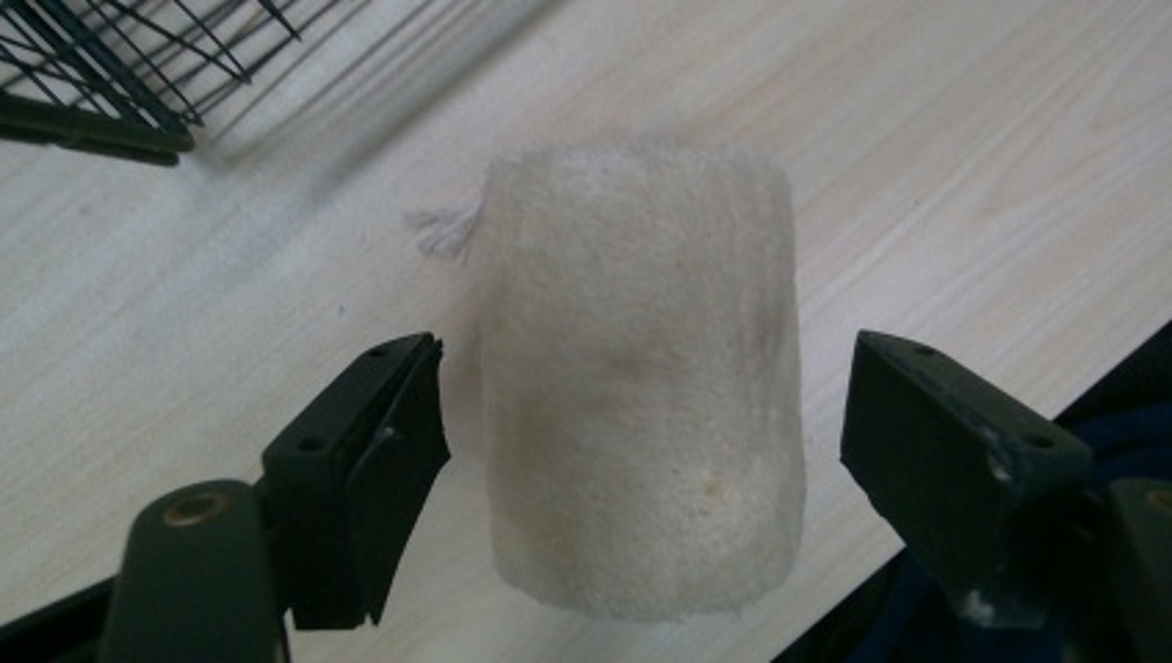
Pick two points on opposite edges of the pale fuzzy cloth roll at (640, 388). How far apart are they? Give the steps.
Actual size ≈ 7.6 cm
Endpoints: (627, 144), (653, 616)
Size in pixels = √((653 − 627)² + (616 − 144)²) = 473 px
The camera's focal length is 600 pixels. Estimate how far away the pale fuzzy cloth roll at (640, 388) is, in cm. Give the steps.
Depth = focal length × actual size / size in pixels = 600 × 7.6 / 473 = 9.6 cm
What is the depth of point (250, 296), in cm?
13.6
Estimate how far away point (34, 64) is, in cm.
11.1
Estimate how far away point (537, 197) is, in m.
0.09
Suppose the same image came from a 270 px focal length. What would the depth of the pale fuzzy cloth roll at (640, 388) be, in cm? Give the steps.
Depth = focal length × actual size / size in pixels = 270 × 7.6 / 473 = 4.3 cm
